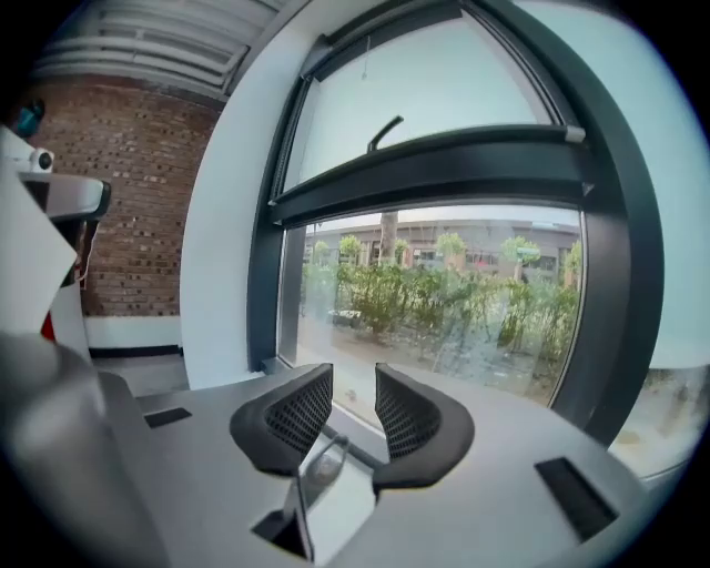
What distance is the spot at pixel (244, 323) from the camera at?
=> 23.7 inches.
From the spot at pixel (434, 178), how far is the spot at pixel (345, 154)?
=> 11.0 inches.
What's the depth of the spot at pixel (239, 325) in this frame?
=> 23.0 inches.
